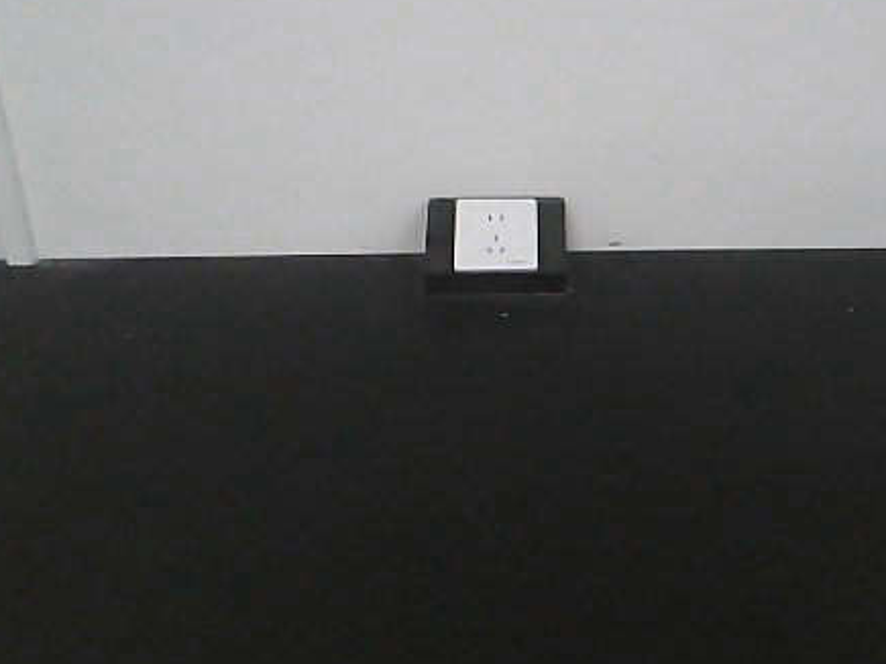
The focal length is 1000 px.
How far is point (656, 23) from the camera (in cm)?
101.1
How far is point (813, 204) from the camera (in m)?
1.098
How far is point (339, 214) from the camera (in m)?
1.080
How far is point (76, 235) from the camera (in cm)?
109.3
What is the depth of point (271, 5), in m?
0.988
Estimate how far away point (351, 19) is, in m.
0.993
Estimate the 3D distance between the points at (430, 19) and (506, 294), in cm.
28.6
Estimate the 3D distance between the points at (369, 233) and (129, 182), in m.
0.259
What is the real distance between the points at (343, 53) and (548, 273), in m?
0.304
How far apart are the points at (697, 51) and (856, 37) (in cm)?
16.4
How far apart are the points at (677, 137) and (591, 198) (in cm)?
11.4
